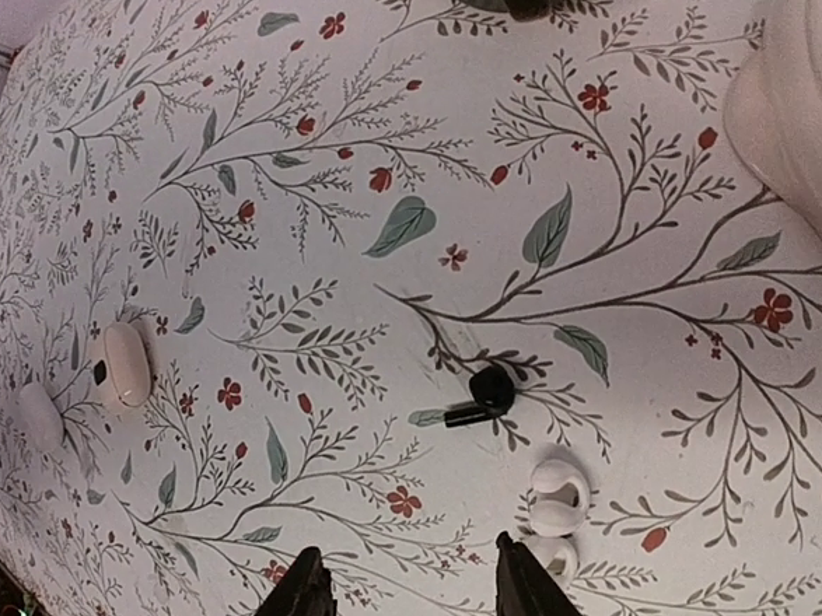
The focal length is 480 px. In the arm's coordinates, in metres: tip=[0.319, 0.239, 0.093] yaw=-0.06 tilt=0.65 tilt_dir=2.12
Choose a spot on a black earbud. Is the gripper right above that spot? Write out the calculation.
Black earbud: at (493, 391)
Where the gripper would land: (503, 473)
Error right in the image ≈ -0.001 m
Error up in the image ≈ 0.033 m
Image right, in the arm's axes = (cos(yaw), sin(yaw)) = (cos(-0.06), sin(-0.06)) = (0.998, -0.060)
Image up, in the arm's axes = (-sin(yaw), cos(yaw)) = (0.060, 0.998)
Move = error right · image right + error up · image up = -0.001 · (0.998, -0.060) + 0.033 · (0.060, 0.998) = (0.001, 0.033) m
Goal = tip + move = (0.319, 0.239) + (0.001, 0.033) = (0.320, 0.272) m
Distance to move = √(0.001² + 0.033²) = 0.033 m
Lined up (within 0.02 m)? 0.033 ≥ 0.02, so no
